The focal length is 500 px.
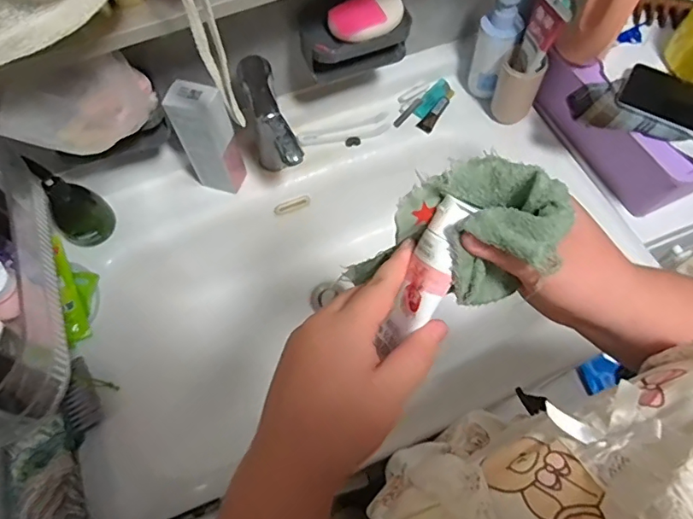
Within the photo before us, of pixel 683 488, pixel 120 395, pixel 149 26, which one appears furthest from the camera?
pixel 120 395

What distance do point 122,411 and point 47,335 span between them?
0.660 feet

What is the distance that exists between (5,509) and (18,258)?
0.891 feet

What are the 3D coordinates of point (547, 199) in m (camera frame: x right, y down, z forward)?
(0.105, -0.032, 0.262)

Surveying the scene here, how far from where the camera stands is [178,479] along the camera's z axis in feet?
2.031

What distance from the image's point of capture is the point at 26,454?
532 mm

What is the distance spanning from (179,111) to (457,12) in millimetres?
442

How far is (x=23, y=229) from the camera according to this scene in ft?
1.529

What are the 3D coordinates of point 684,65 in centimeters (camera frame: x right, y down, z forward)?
(44.1, -25.4, 65.1)

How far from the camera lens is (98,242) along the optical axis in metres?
0.689

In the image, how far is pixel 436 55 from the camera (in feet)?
2.593

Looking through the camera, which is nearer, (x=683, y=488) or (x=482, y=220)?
(x=683, y=488)

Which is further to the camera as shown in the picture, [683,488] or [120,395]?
[120,395]

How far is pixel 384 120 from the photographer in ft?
2.517

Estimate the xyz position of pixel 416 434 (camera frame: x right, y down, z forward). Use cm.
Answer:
(8.6, 21.3, 62.7)

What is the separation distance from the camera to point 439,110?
2.528 feet

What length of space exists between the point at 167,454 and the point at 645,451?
22.12 inches

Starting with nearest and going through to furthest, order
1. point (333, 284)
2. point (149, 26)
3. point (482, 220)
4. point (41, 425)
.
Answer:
point (482, 220) < point (149, 26) < point (41, 425) < point (333, 284)

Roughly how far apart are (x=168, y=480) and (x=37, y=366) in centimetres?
25.4

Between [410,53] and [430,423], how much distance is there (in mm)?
567

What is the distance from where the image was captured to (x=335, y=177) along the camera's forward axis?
76.9cm

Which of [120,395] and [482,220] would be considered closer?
[482,220]

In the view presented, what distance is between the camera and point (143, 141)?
60.1 cm
